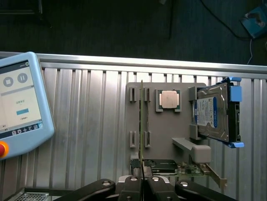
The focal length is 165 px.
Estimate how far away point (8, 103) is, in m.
0.379
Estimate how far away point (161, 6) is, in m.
1.334
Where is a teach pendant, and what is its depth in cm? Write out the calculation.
Pixel: (18, 100)
Opposite edges: (26, 52), (26, 152)
Apparent size = 152 − 52 = 100 px
Physical size ≈ 22.9 cm
Depth = focal length × physical size ÷ apparent size = 165 × 22.9 ÷ 100 = 37.8 cm
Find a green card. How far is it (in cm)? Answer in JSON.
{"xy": [189, 170], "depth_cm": 34.6}
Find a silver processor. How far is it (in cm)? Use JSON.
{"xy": [169, 99], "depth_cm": 40.4}
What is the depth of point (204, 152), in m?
0.275
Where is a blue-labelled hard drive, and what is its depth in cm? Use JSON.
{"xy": [213, 113], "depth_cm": 31.3}
